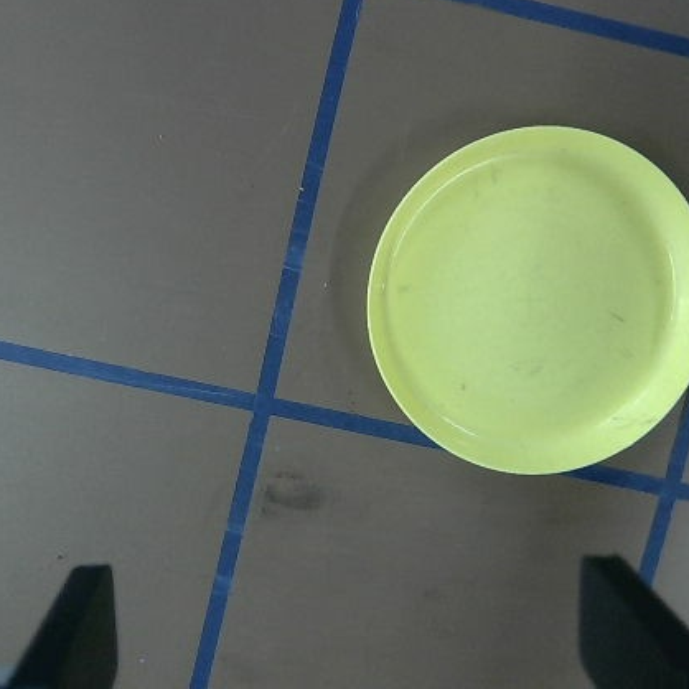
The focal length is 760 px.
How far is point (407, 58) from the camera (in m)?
0.403
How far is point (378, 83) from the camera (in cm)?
40.4
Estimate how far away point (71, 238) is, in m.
0.407
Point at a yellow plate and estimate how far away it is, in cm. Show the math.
Position in the image: (543, 300)
Endpoints: (540, 127), (540, 473)
Size in the image = 473 - 127 = 346 px
Real size: about 18.5 cm
Distance from the camera = focal length * real size / size in the image = 760 * 18.5 / 346 = 40.6 cm
